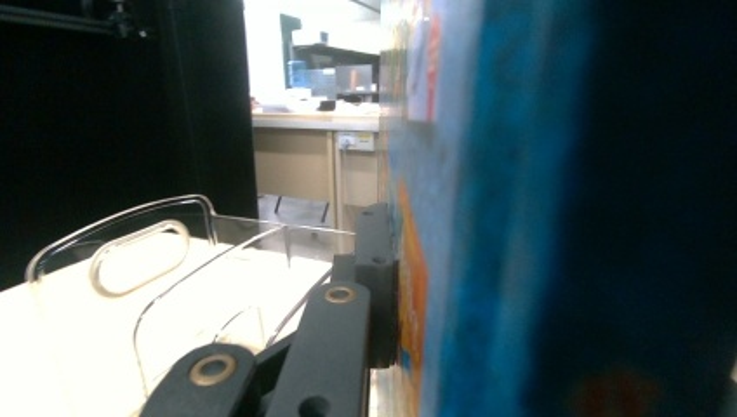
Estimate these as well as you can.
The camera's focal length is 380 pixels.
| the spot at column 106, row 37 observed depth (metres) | 1.2 |
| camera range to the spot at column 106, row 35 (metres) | 1.2 |
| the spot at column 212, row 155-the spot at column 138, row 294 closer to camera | spot at column 138, row 294 |
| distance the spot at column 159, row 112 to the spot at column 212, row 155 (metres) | 0.2 |
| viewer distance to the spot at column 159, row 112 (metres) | 1.3 |
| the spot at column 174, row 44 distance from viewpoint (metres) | 1.2 |
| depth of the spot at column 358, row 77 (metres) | 3.0 |
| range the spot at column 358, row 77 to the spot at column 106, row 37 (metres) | 2.1 |
